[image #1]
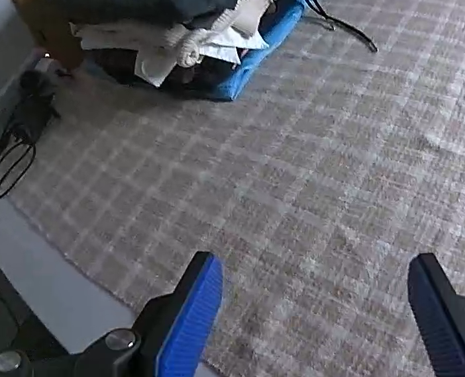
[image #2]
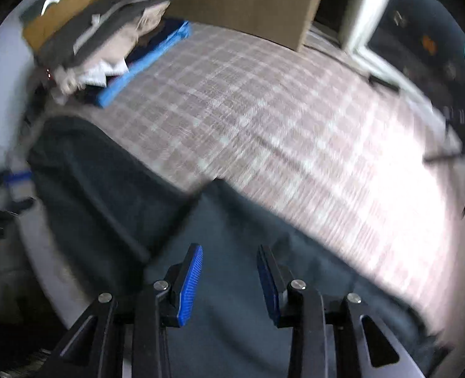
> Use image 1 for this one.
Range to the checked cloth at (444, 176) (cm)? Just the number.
32.9
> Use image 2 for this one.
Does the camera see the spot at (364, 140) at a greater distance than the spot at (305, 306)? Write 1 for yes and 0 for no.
1
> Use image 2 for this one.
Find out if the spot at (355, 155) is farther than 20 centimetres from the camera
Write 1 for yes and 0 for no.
1
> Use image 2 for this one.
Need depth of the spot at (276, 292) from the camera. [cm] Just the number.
7.5
